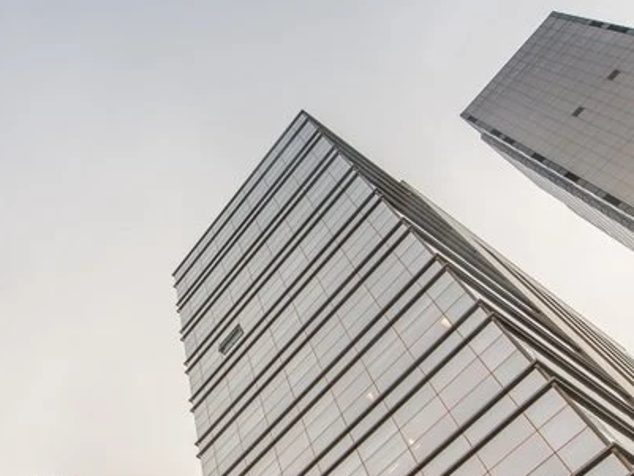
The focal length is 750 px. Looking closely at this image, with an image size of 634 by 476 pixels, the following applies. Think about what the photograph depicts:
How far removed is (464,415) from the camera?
3372cm

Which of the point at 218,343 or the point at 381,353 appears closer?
the point at 381,353

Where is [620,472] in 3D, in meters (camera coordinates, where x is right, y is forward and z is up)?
(9.36, 27.08, -7.56)

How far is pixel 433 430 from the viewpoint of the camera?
113ft

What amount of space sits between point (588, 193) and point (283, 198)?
952 inches

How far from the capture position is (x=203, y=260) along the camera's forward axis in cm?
6738

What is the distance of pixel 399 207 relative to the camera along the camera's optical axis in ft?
168

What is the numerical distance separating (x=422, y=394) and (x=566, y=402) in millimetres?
7457

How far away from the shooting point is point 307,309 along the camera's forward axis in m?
48.6

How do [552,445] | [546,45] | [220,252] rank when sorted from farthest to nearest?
[546,45] > [220,252] > [552,445]

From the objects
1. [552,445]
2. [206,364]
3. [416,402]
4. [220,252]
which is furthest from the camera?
[220,252]

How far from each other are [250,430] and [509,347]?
702 inches

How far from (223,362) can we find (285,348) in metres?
7.41

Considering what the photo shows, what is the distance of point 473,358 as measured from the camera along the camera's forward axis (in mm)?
35557

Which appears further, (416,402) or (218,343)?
(218,343)

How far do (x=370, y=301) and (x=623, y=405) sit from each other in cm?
1297

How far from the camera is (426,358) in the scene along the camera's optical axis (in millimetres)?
37845

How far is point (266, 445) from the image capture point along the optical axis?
43.4 m

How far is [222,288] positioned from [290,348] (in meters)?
14.7

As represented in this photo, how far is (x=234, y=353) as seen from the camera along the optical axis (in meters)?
52.8

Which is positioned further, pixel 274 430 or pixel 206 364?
pixel 206 364

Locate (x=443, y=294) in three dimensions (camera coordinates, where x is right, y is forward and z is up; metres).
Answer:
(5.86, 39.57, -2.85)

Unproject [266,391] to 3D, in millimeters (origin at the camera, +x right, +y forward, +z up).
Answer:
(-3289, 46721, -9490)
